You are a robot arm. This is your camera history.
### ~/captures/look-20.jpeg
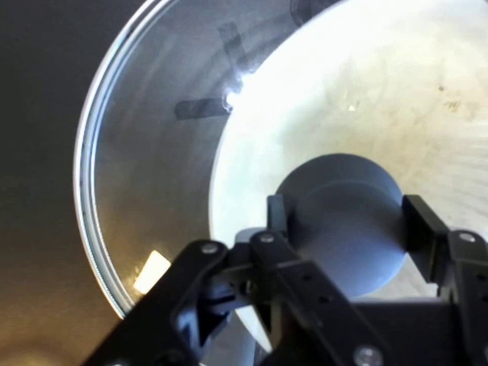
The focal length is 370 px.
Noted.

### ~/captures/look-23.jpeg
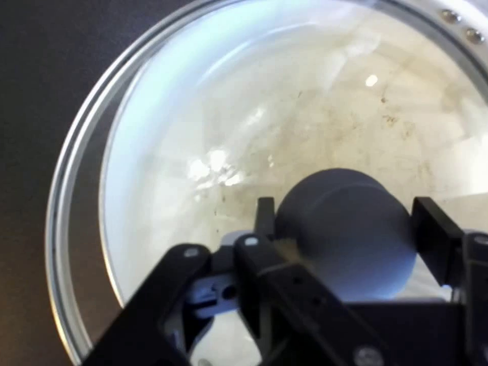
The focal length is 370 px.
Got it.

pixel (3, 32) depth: 28 centimeters
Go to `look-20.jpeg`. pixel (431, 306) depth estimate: 9 centimeters
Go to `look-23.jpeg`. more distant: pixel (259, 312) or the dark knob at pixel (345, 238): the dark knob at pixel (345, 238)
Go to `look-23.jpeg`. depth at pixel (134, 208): 24 centimeters
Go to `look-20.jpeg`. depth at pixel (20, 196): 33 centimeters
